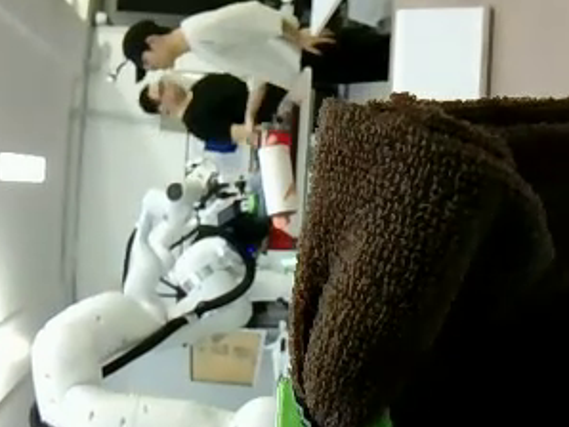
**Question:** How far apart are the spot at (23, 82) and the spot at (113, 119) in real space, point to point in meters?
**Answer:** 1.7 m or so.

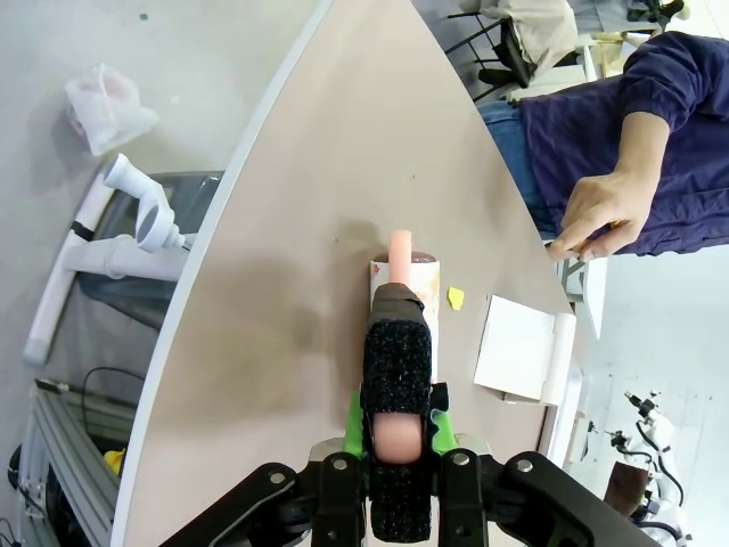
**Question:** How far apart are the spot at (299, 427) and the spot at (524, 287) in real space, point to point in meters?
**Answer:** 0.4 m or so.

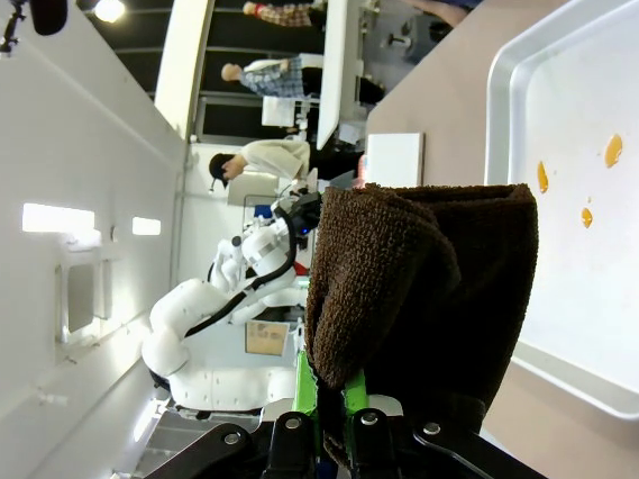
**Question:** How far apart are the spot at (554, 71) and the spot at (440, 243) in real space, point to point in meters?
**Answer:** 0.4 m or so.

